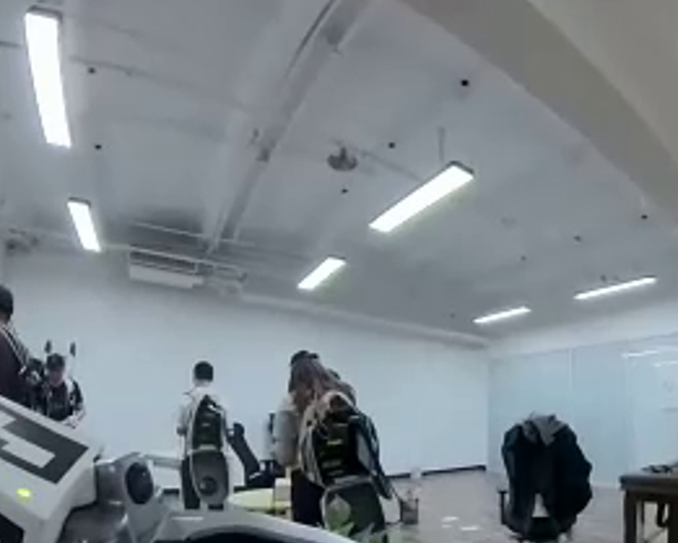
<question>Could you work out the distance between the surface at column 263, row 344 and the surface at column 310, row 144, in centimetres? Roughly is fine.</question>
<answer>312 centimetres</answer>
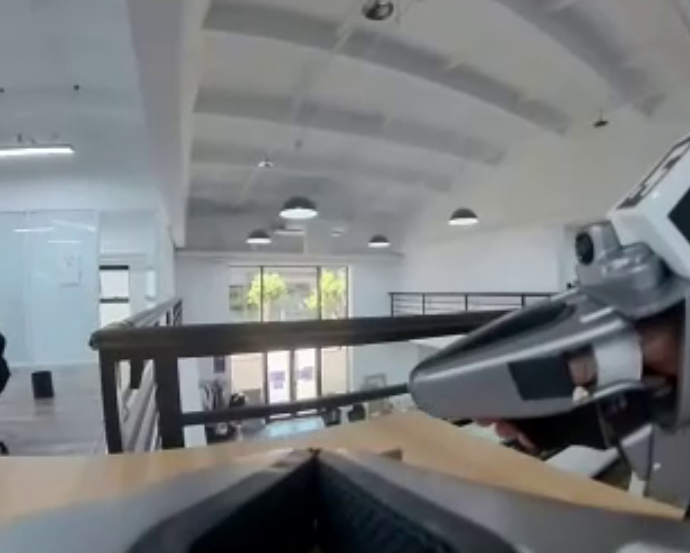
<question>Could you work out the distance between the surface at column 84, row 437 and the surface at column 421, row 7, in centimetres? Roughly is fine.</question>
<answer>454 centimetres</answer>
